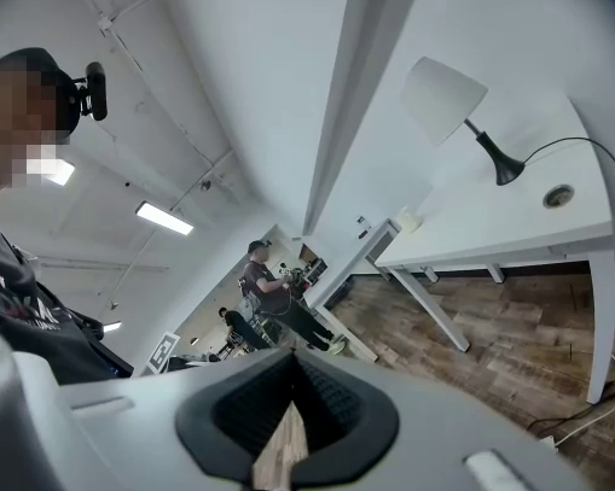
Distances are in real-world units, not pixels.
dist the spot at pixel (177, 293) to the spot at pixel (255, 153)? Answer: About 11 ft.
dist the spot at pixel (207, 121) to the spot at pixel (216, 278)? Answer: About 10 ft.
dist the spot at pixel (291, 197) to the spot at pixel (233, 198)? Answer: About 6 ft.
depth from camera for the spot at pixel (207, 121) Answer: About 6 ft.
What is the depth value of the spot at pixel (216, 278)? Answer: About 12 ft.
